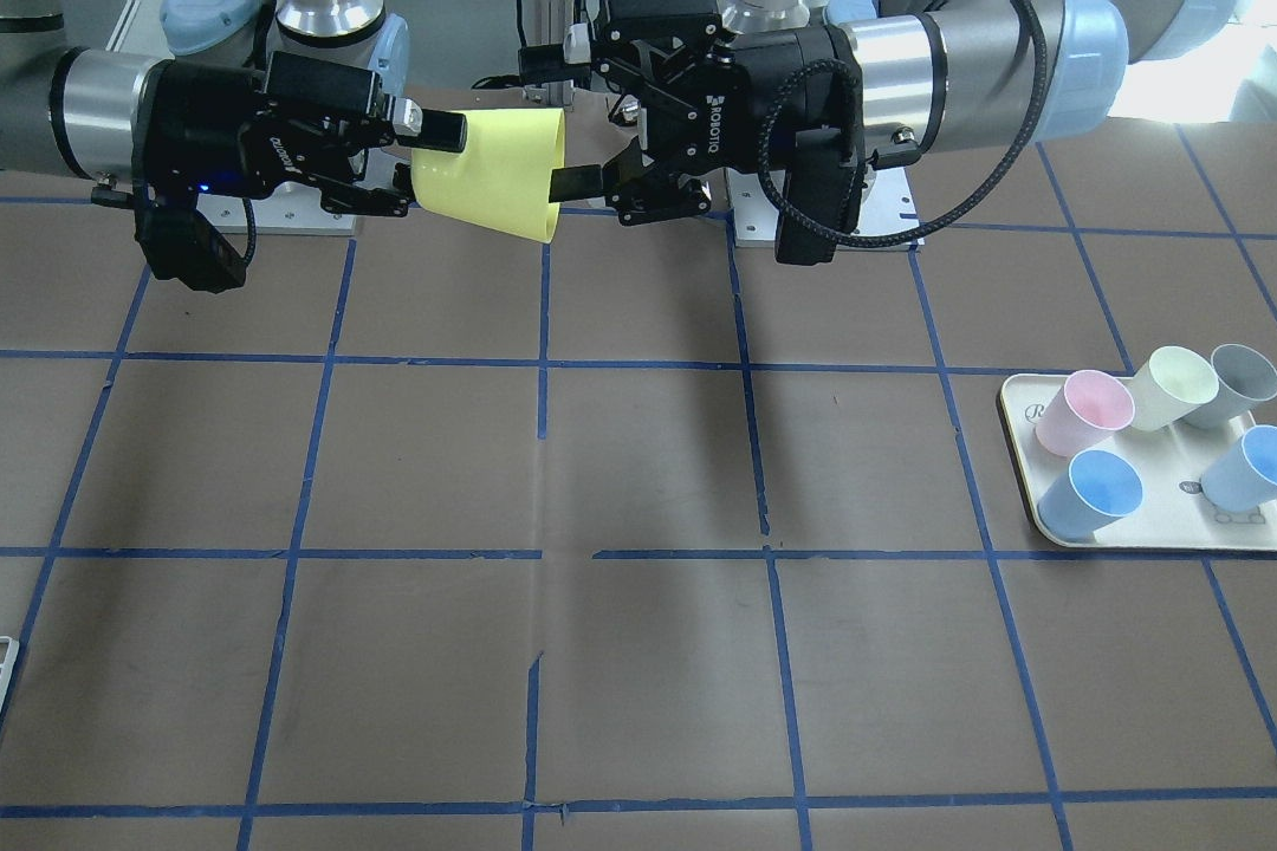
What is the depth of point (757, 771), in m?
0.756
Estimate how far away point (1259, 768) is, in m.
0.778
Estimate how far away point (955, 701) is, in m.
0.797
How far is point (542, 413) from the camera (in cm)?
93.7
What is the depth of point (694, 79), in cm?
44.1
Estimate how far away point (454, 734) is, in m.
0.763
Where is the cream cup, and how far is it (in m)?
(1174, 381), 0.938 m
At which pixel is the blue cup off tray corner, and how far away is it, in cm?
(1097, 487), 87.7 cm
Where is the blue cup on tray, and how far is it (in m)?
(1266, 462), 0.893 m
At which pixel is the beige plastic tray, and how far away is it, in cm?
(1171, 510), 90.5 cm
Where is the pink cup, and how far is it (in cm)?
(1088, 404), 92.3 cm
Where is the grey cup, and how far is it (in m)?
(1245, 381), 0.933 m
